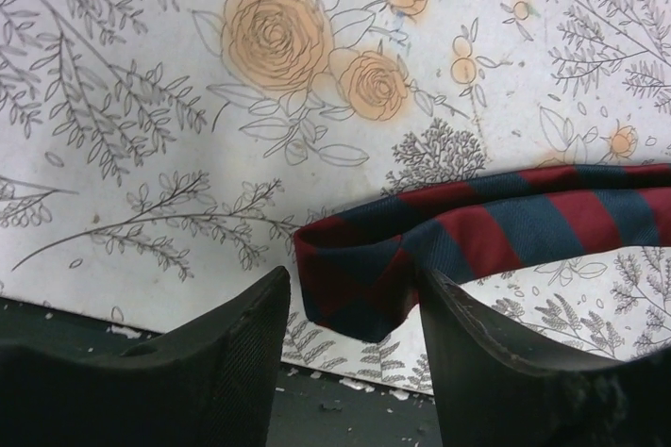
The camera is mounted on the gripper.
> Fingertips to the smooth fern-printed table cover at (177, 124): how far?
8.1 centimeters
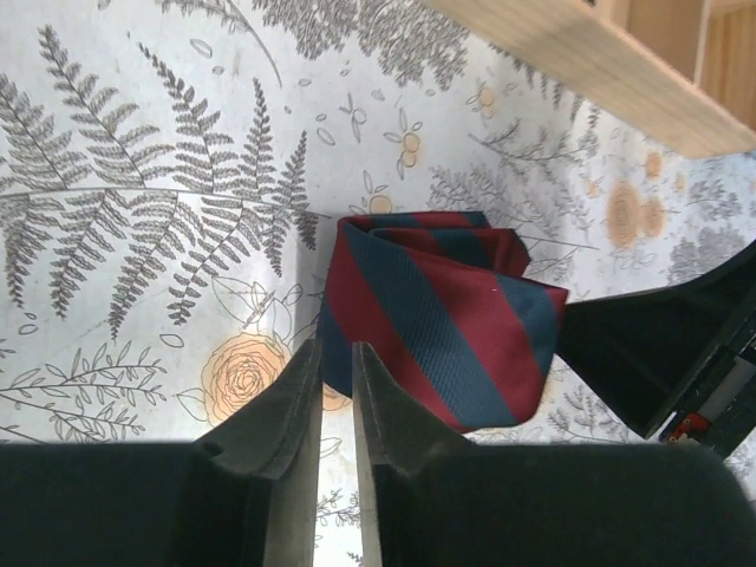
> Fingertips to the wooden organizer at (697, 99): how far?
29.4 centimeters
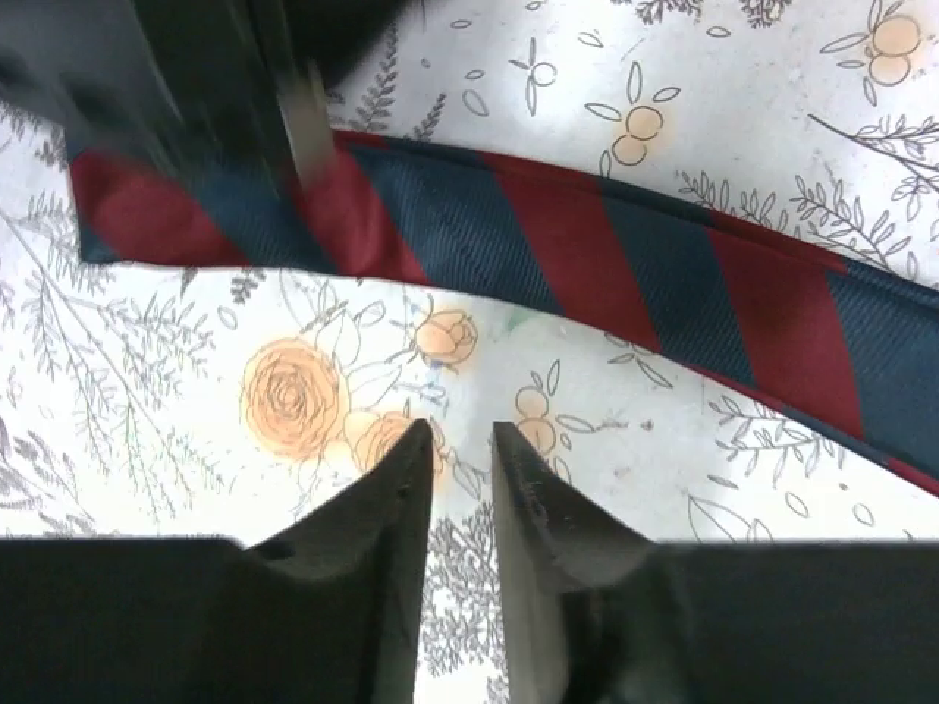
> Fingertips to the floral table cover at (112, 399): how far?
14.9 centimeters
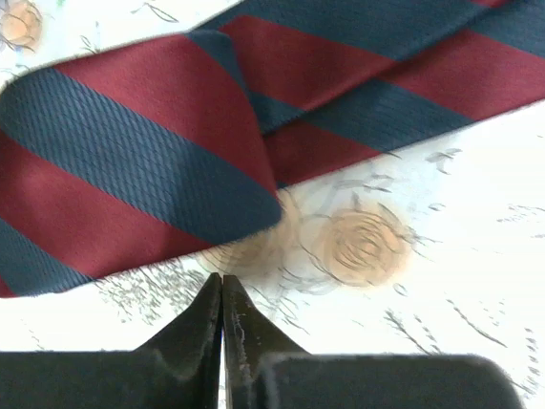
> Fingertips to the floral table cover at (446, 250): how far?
7.5 centimeters
